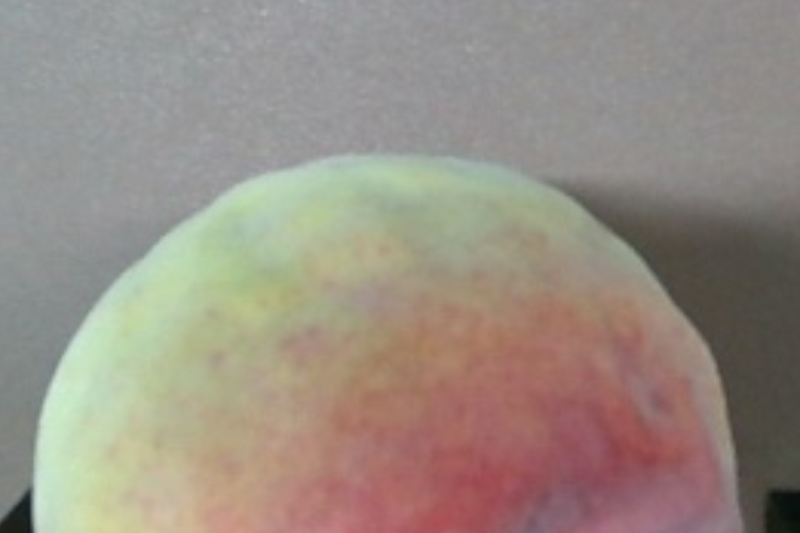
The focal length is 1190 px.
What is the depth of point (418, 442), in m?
0.11
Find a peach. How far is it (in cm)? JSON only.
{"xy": [393, 528], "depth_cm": 10.7}
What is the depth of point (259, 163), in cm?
17.9
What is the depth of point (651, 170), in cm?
17.2
